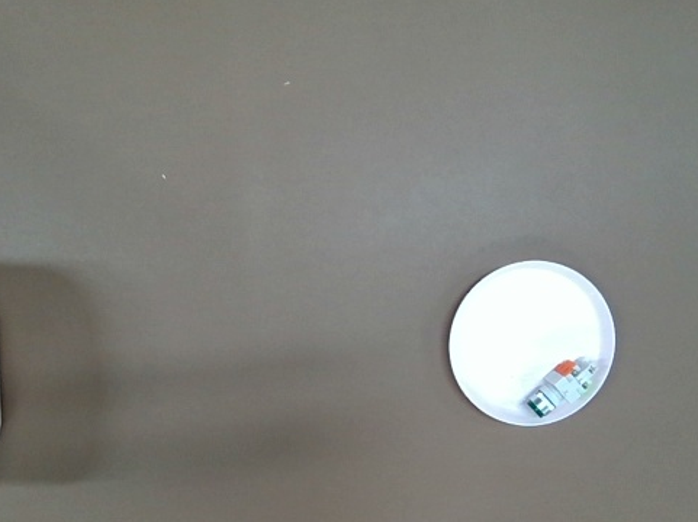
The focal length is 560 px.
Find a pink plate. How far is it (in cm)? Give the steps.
Location: (515, 332)
Endpoints: (471, 403), (592, 283)
Apparent span = sqrt((592 - 471)^2 + (403 - 283)^2) = 170 px
Actual span ≈ 18.7 cm
Distance = focal length * actual span / apparent span = 560 * 18.7 / 170 = 61.6 cm
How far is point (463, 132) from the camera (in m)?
0.607
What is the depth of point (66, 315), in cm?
63.1
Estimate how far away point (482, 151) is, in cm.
60.9
